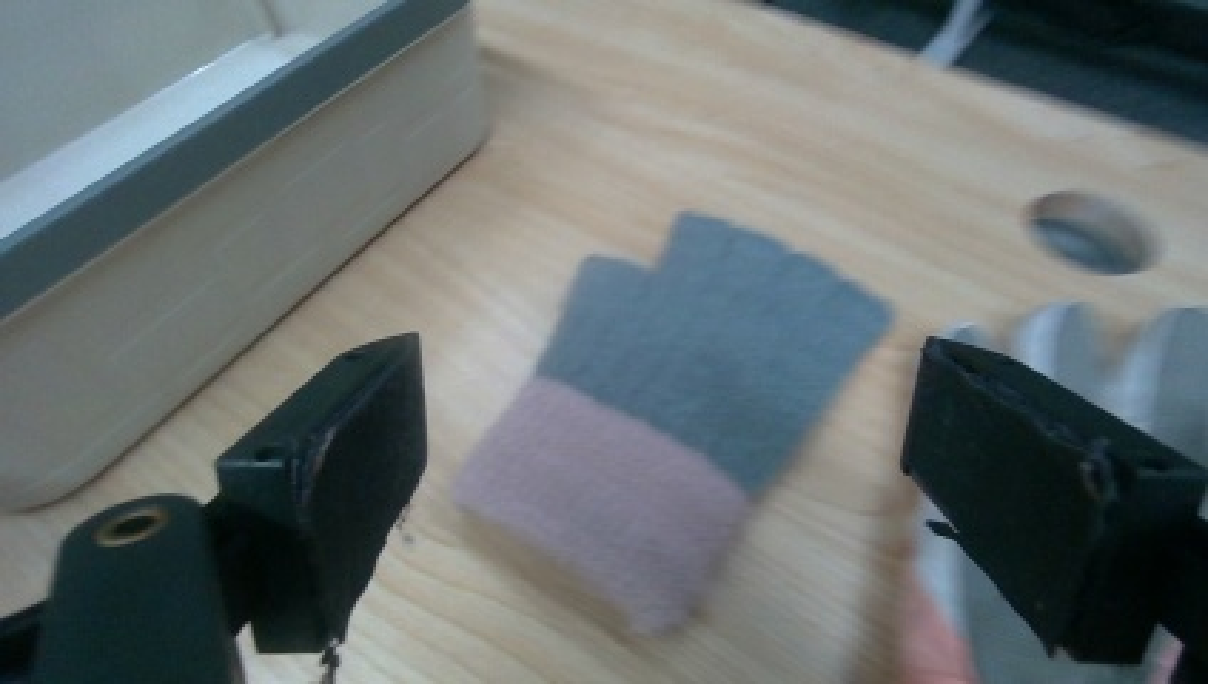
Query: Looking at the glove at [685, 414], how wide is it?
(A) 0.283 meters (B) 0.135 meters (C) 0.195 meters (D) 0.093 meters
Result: (D) 0.093 meters
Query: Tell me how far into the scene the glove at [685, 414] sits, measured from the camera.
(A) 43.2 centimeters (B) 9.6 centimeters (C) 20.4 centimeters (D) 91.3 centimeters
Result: (C) 20.4 centimeters
